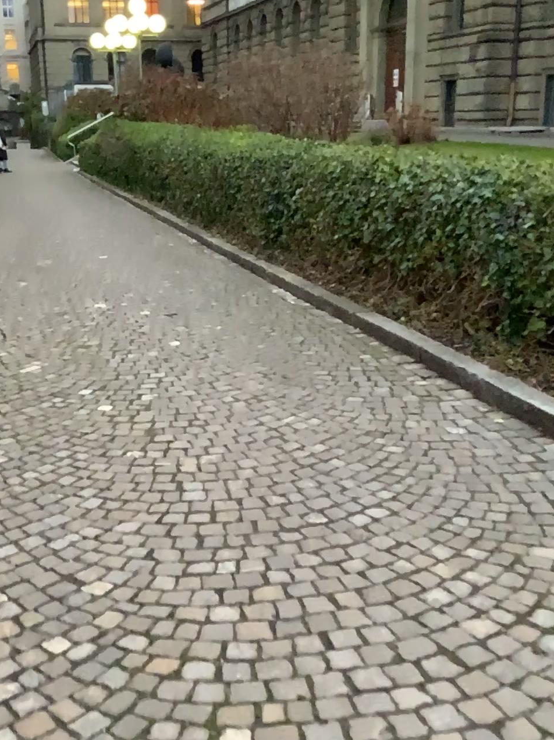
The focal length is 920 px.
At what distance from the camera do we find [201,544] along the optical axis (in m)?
3.30

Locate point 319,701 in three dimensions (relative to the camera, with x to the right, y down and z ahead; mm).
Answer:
(109, 860, 2382)

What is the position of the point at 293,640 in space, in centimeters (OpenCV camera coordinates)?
(5, 79, 267)

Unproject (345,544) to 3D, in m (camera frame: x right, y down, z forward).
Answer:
(0.24, 0.62, 3.28)

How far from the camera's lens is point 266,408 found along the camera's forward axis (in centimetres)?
470

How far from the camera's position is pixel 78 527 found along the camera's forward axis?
344 cm

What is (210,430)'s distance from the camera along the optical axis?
4.41 metres

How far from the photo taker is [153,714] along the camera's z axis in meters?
2.33

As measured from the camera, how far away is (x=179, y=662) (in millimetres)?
2565

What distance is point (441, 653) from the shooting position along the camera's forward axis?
8.52 feet

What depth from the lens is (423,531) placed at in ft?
11.1

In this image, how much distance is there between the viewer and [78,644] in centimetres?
266
